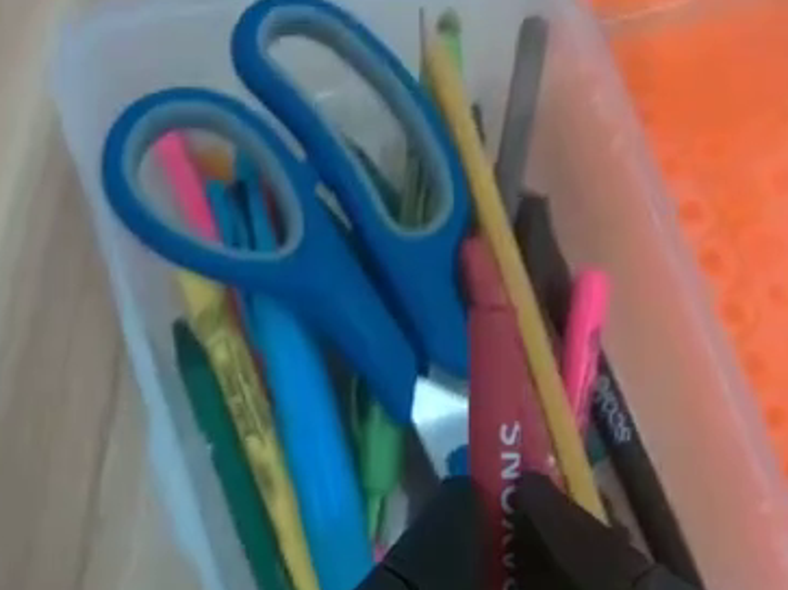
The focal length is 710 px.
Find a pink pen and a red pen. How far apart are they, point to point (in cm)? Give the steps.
Pink pen: at (589, 285), depth ≈ 18.0 cm
Red pen: at (509, 437), depth ≈ 10.2 cm
Offset in the image plane ≈ 4.5 cm
Depth offset = 18.0 − 10.2 = 7.8 cm
Distance = √(offset in the image plane² + depth offset²) = √(4.5² + 7.8²) = 9.0 cm
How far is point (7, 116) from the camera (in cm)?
18.0
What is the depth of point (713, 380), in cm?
21.0
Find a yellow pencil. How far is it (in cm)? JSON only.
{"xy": [446, 83], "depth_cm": 17.9}
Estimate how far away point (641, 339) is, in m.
0.205
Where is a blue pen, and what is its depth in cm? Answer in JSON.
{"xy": [296, 369], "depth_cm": 15.9}
